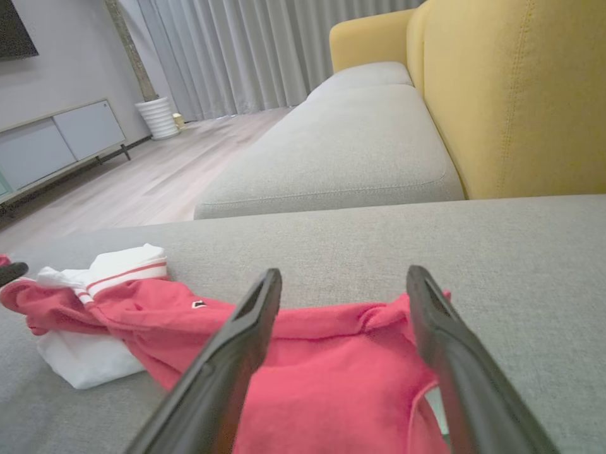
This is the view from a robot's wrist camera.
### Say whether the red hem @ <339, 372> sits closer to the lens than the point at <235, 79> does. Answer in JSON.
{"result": true}

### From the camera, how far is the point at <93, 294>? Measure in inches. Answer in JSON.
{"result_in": 10.0}

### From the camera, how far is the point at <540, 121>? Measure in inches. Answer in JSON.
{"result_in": 15.8}

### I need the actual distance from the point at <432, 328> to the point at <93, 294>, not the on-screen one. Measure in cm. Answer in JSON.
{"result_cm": 26.5}

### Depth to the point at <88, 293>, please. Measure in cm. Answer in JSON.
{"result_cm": 25.7}

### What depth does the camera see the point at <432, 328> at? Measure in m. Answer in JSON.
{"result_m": 0.077}

